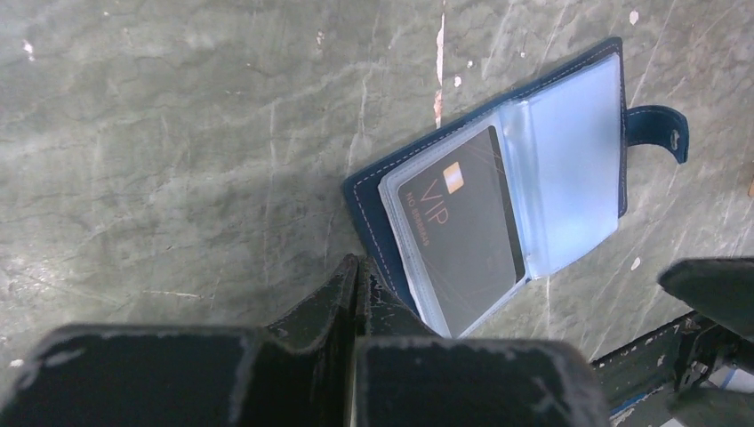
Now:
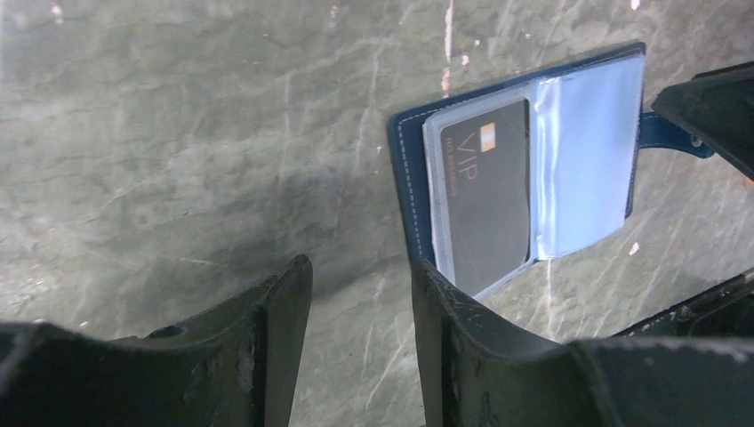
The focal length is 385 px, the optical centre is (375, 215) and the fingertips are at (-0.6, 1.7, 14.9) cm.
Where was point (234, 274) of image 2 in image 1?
[221, 306]
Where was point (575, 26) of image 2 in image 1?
[572, 43]
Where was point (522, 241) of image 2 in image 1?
[510, 264]
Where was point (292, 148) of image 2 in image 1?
[278, 177]
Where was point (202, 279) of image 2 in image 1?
[187, 312]
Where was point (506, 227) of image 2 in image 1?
[491, 255]
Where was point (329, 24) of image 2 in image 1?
[315, 51]
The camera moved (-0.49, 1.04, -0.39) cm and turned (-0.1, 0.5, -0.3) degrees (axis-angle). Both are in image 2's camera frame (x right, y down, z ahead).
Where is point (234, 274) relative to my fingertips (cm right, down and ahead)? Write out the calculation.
In image 1: (221, 306)
Lens distortion: small
With the camera's turn undone = (221, 306) rotated by (0.1, -0.5, 0.3) degrees = (217, 305)
Disparity in y = 305 − 274 = 31 px
Pixels from centre = 305 − 215 = 90 px
Depth = (focal length × move down − pixels from centre × move ahead) ÷ disparity = (385 × 1.04 − 90 × (-0.39)) ÷ 31 = (400.4 − (-35.1)) ÷ 31 = 435.5 ÷ 31 = 14.0 cm
Right of the camera = (x − centre x) × depth ÷ focal length = (234 − 375) × 14.0 ÷ 385 = -5.1 cm
Down from the camera = (y − centre y) × depth ÷ focal length = (274 − 215) × 14.0 ÷ 385 = 2.1 cm
Offset = (right, down, depth) − fingertips = (-5.1, 2.1, 14.0) − (-0.6, 1.7, 14.9) = (-4.5, 0.4, -0.9) cm
Between the fingers? maybe
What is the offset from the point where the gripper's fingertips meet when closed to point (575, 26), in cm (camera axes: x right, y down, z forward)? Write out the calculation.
In image 1: (572, 43)
Lens distortion: small
With the camera's turn undone = (572, 43) rotated by (0.1, -0.5, 0.3) degrees = (569, 44)
Disparity in y = 44 − 26 = 18 px
Pixels from centre = 44 − 215 = -171 px
Depth = (focal length × move down − pixels from centre × move ahead) ÷ disparity = (385 × 1.04 − (-171) × (-0.39)) ÷ 18 = (400.4 − 66.69) ÷ 18 = 333.71 ÷ 18 = 18.5 cm
Right of the camera = (x − centre x) × depth ÷ focal length = (575 − 375) × 18.5 ÷ 385 = 9.6 cm
Down from the camera = (y − centre y) × depth ÷ focal length = (26 − 215) × 18.5 ÷ 385 = -9.1 cm
Offset = (right, down, depth) − fingertips = (9.6, -9.1, 18.5) − (-0.6, 1.7, 14.9) = (10.2, -10.8, 3.6) cm
Between the fingers? no
